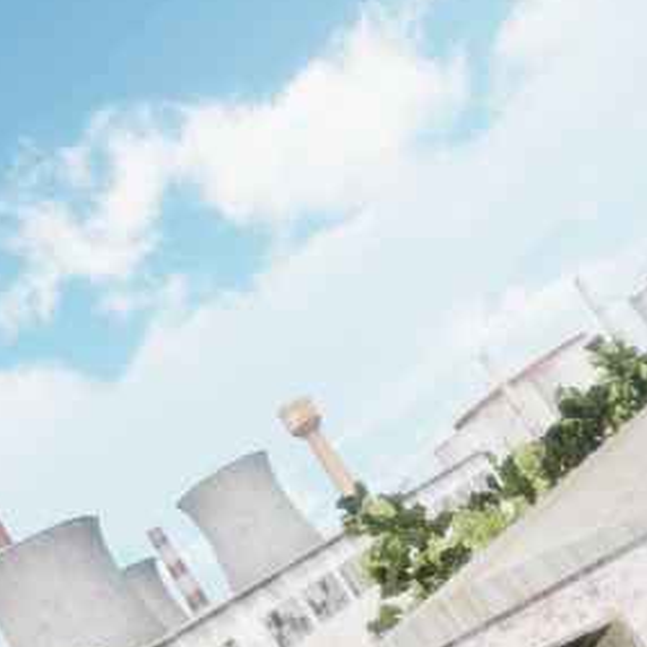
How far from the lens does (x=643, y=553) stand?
34.8 ft

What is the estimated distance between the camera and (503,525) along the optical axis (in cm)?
3244

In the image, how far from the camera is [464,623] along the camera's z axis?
40.8ft

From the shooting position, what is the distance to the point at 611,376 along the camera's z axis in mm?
57866

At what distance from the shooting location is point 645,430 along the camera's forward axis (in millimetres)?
19936

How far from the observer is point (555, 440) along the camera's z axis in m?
42.8

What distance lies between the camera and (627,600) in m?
10.8

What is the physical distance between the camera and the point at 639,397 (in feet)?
184

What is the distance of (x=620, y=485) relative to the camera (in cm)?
1366

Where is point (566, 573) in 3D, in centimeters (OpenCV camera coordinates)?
(406, 420, 1117)
